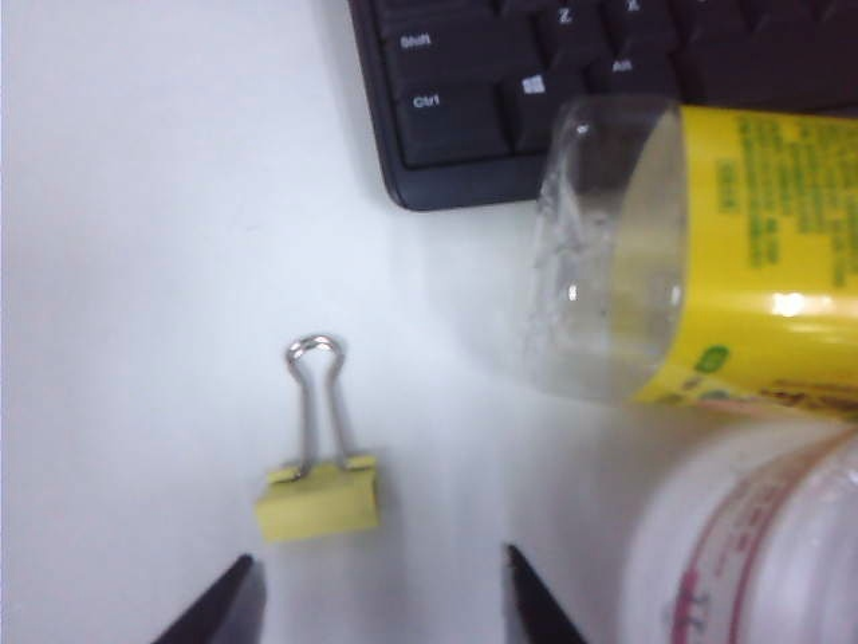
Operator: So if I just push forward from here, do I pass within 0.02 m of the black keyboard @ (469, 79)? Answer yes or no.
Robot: No
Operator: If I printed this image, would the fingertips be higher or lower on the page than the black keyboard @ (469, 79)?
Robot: Lower
